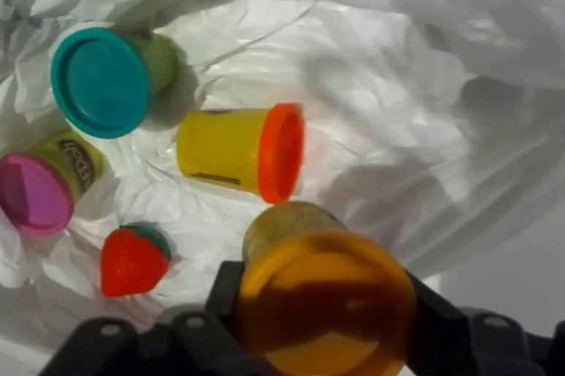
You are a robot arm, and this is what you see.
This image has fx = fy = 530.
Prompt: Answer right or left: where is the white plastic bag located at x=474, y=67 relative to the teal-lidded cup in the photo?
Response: Right

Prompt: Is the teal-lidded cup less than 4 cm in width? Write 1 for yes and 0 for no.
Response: 0

